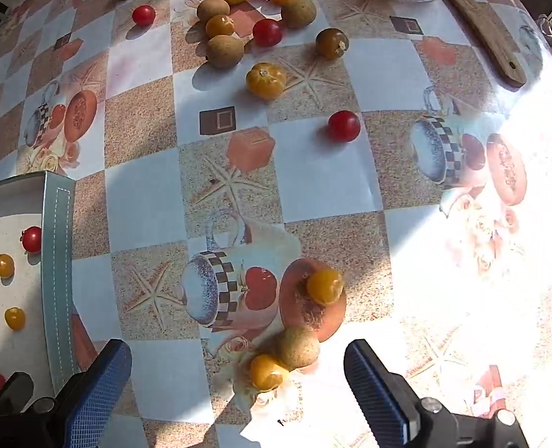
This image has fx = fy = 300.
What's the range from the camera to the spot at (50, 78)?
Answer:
22.6 cm
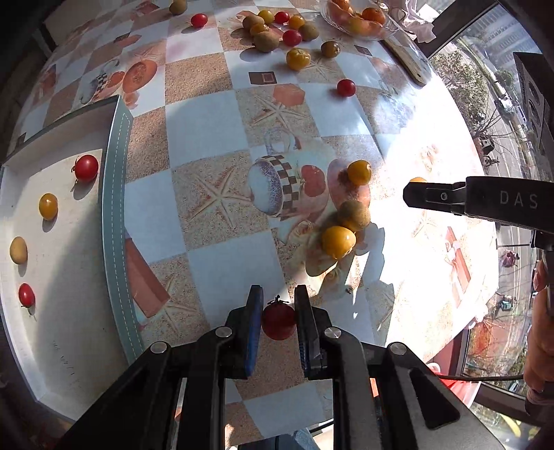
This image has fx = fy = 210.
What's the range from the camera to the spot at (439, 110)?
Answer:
21.4 cm
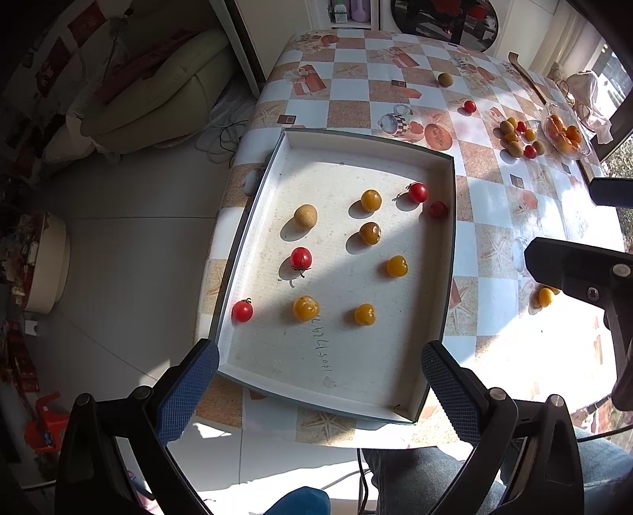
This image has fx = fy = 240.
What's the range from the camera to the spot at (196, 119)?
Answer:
84.6 cm
